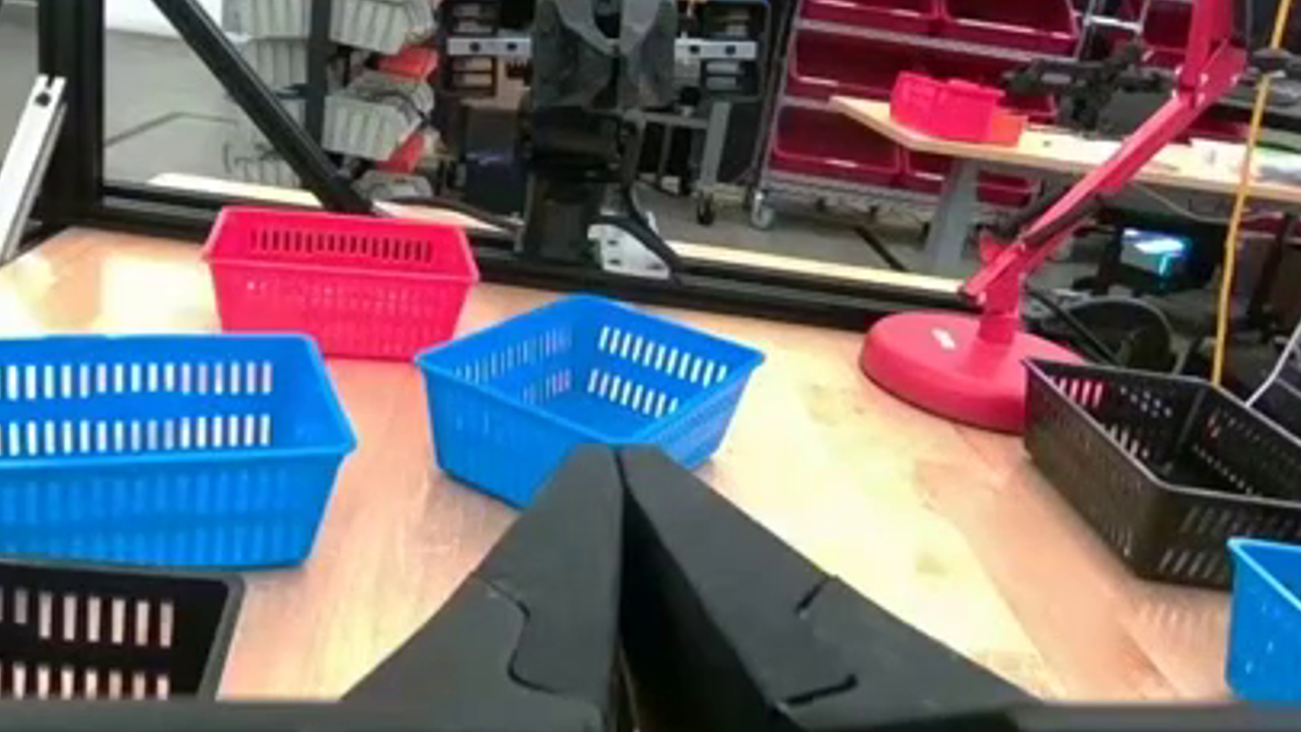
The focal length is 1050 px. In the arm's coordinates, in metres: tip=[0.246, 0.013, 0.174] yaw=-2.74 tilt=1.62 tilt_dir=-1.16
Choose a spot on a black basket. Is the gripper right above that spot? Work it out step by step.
Black basket: at (1193, 492)
Going straight down, the gripper lands: below the picture
Error right in the picture ≈ 0.295 m
Error up in the picture ≈ 0.296 m
Picture right, in the arm's axes = (cos(yaw), sin(yaw)) = (cos(-2.74), sin(-2.74)) = (-0.920, -0.391)
Picture up, in the arm's axes = (-sin(yaw), cos(yaw)) = (0.391, -0.920)
Move = error right × picture right + error up × picture up = 0.295 × (-0.920, -0.391) + 0.296 × (0.391, -0.920) = (-0.156, -0.388) m
New position = tip + move = (0.246, 0.013) + (-0.156, -0.388) = (0.090, -0.375) m
Distance to move = √((-0.156)² + (-0.388)²) = 0.418 m
Lined up (within 0.02 m)? 0.418 ≥ 0.02, so no
